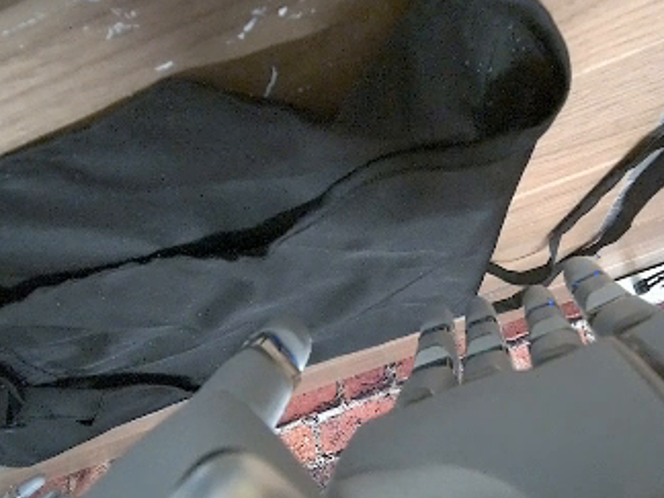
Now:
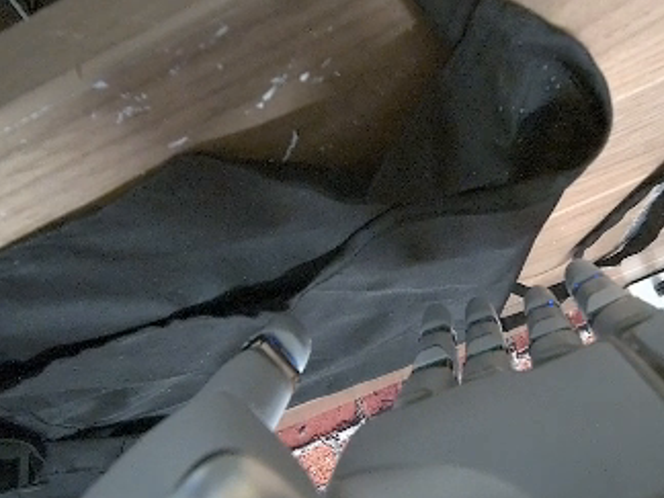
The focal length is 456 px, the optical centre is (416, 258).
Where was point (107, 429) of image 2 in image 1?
[87, 380]
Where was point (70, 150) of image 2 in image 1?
[63, 62]
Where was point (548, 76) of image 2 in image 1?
[513, 37]
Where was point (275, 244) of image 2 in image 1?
[255, 188]
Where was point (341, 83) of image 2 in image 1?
[317, 21]
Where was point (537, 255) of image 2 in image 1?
[515, 235]
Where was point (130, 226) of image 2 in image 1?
[116, 149]
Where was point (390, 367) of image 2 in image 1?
[370, 342]
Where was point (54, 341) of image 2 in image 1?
[39, 268]
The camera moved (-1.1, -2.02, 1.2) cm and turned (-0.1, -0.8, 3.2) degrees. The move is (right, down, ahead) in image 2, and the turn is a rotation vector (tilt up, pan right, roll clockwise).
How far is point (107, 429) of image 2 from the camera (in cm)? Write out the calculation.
Same point in image 1: (87, 380)
Lens distortion: small, but non-square pixels can throw off triangulation
Depth by eye ≈ 38.6 cm
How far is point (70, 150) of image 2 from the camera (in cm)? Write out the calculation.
Same point in image 1: (63, 62)
Lens distortion: small, but non-square pixels can throw off triangulation
Depth by eye ≈ 12.1 cm
